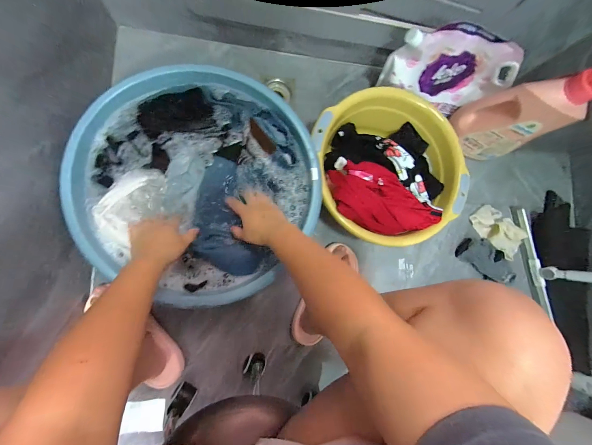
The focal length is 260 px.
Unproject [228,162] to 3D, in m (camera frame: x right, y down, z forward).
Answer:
(-0.141, -0.125, 0.532)

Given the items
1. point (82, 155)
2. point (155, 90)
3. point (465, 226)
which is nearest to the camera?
point (82, 155)

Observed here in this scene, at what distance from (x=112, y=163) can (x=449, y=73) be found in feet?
2.592

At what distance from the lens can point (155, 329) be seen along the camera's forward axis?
0.574m

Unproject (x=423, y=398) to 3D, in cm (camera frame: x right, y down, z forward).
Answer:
(10.1, 13.9, 20.2)

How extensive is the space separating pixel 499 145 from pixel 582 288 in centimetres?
51.0

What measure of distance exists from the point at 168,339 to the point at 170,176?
1.216 ft

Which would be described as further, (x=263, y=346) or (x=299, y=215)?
(x=263, y=346)

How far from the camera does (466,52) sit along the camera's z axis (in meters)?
0.594

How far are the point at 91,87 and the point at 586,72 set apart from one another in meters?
1.089

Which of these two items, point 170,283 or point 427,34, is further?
point 427,34

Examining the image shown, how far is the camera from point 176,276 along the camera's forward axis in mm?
485

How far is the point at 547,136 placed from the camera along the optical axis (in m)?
0.813

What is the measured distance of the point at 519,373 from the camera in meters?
0.235

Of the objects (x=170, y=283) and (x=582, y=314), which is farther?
(x=582, y=314)

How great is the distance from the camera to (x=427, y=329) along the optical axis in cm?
26.6

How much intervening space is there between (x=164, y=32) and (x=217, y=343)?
80.7 centimetres

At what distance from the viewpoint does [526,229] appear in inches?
31.25

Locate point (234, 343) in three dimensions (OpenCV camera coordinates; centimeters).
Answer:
(-15.5, 30.3, 63.9)

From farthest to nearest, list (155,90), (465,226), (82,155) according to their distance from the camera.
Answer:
(465,226) → (155,90) → (82,155)

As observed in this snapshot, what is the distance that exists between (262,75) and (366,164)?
1.357 ft

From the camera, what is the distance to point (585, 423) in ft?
2.315

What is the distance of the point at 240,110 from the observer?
541 mm
